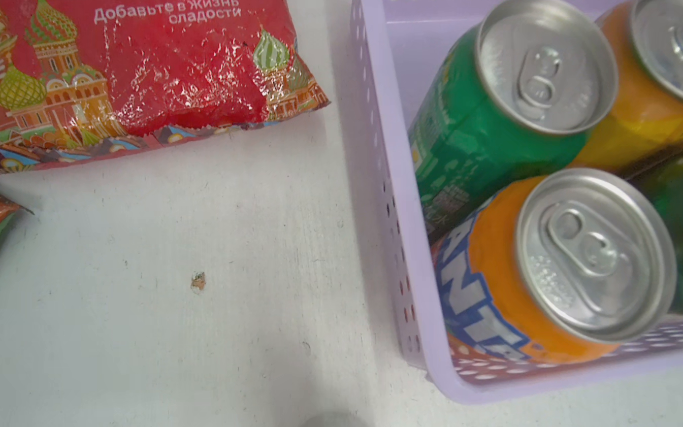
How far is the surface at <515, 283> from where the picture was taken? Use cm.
roughly 11.4 centimetres
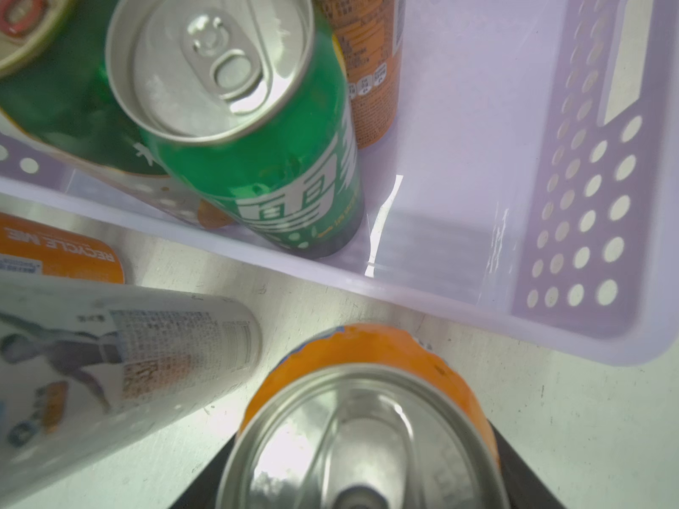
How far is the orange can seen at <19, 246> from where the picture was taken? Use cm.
roughly 13.1 centimetres
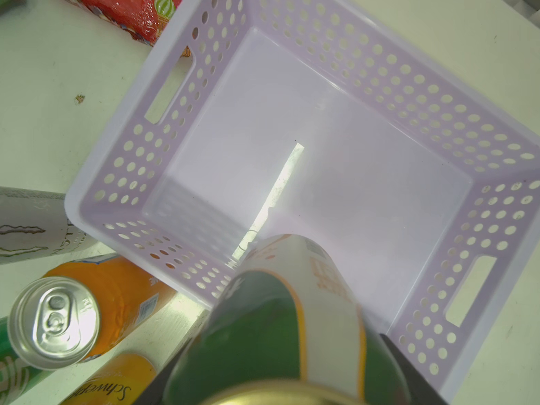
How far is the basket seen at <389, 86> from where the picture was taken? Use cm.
roughly 22.7 centimetres
